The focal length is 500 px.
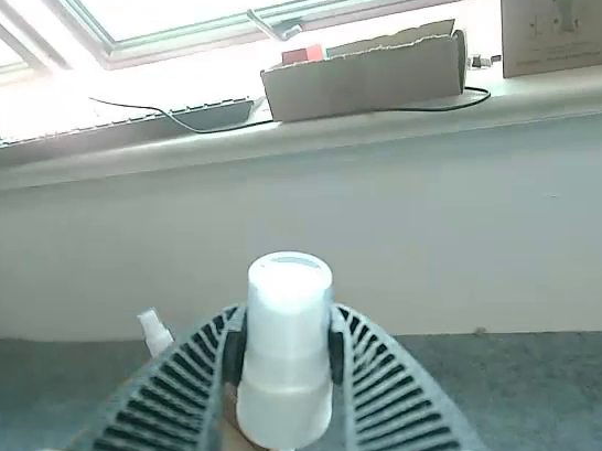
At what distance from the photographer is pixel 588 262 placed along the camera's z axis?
486mm

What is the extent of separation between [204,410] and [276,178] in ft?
1.48

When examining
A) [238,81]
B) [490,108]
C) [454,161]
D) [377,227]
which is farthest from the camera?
[238,81]

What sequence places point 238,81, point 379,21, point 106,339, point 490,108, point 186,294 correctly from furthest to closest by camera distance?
point 238,81 > point 379,21 > point 106,339 > point 186,294 > point 490,108

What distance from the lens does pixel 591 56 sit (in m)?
0.44

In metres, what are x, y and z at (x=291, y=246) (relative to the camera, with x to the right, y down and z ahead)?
(-0.011, 0.024, 0.570)

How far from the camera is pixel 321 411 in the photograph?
0.13 metres

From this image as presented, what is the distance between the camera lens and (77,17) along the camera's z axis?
3.342 feet

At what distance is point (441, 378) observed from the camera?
0.50 m

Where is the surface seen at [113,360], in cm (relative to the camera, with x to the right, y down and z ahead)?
(-24.8, 17.8, 66.8)

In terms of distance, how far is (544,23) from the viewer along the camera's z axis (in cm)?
43.6

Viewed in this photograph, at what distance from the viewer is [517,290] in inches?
20.41

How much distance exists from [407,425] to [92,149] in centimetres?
54.6

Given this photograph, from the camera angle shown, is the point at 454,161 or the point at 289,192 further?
the point at 289,192

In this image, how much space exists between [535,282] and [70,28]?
0.99 m

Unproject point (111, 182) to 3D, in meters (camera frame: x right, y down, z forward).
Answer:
(-0.224, -0.051, 0.595)

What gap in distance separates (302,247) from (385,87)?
211 mm

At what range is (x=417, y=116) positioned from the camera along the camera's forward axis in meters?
0.43

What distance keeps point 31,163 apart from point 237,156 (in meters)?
0.27

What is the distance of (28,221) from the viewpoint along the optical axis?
65.9 centimetres

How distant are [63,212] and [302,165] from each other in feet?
1.07

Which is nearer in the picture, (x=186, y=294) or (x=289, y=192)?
(x=289, y=192)
